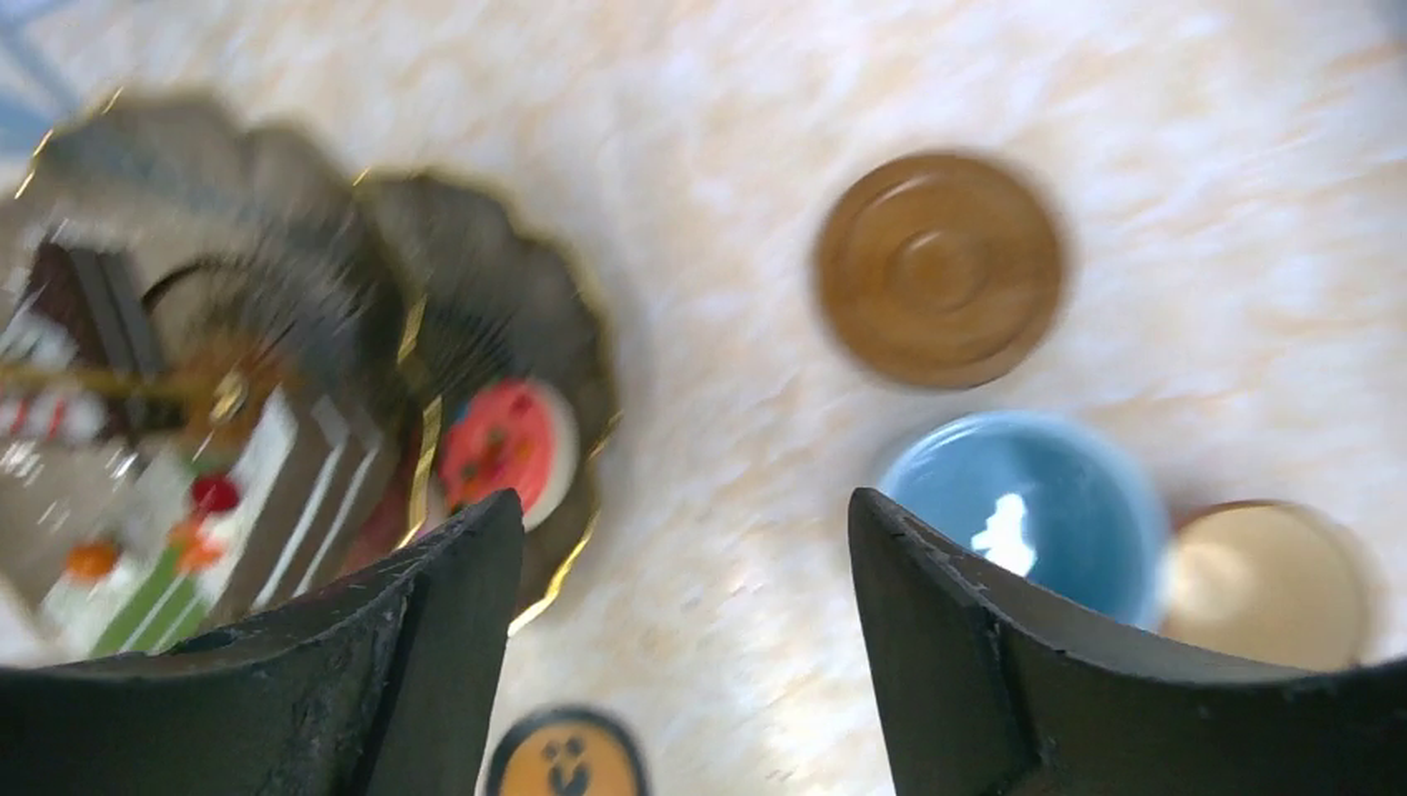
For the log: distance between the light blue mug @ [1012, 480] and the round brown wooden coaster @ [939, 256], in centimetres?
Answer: Looks like 11.0 cm.
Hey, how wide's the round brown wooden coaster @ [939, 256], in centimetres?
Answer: Probably around 10.5 cm.
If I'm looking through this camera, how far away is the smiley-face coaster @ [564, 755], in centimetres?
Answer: I'd say 33.6 cm.
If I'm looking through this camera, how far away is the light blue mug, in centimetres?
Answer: 26.8 cm or so.
